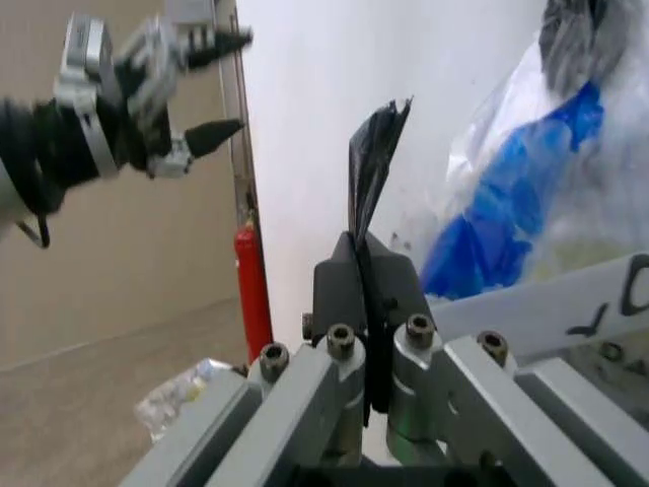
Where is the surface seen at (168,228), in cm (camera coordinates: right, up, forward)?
(-89.0, 6.4, 192.1)

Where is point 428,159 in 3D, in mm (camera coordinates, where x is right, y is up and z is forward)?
(156, 90, 471)

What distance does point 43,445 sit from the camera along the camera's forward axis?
1.034 metres

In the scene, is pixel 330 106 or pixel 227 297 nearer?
pixel 330 106

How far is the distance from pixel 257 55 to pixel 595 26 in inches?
27.48

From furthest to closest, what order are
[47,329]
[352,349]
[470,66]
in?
[47,329], [470,66], [352,349]

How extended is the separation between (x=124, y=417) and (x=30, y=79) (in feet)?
4.443

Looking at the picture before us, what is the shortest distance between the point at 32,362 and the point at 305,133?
1.924 meters

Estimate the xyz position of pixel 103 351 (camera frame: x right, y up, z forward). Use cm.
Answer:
(-112.7, -42.3, 169.1)

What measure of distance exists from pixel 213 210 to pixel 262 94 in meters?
1.329

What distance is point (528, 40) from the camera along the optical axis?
0.351 meters

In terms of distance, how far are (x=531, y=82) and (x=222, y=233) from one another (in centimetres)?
193.8

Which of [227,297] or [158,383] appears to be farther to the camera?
[227,297]

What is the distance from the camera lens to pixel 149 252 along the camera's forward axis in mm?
1886

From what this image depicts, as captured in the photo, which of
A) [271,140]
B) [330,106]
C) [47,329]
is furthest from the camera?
[47,329]

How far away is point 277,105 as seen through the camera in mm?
772

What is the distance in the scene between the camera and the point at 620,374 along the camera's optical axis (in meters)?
0.268

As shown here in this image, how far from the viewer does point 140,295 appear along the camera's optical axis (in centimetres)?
188.4

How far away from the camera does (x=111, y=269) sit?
5.929 ft

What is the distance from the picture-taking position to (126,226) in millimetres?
1818

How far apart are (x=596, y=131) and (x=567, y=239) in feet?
0.236

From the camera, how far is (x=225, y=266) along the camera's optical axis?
2100mm
